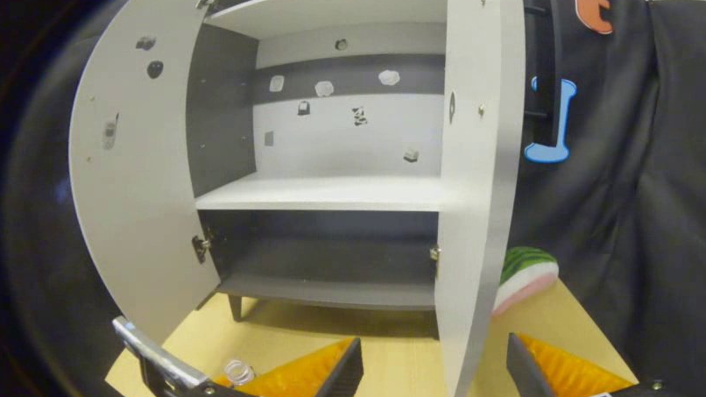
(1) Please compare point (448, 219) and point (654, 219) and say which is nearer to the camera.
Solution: Point (448, 219).
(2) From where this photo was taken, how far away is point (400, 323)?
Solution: Roughly 23 inches.
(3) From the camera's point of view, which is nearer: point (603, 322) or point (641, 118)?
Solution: Point (641, 118).
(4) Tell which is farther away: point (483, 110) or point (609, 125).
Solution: Point (609, 125).
